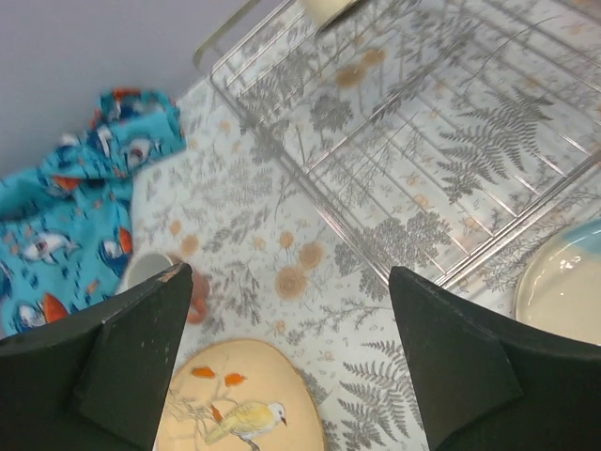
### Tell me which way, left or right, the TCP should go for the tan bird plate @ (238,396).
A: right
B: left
B

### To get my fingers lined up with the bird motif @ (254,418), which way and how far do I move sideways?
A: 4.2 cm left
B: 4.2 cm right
A

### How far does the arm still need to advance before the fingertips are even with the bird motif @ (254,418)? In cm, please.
1.6 cm.

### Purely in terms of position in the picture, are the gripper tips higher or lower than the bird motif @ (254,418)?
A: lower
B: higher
B

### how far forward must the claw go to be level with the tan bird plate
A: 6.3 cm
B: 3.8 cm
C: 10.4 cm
B

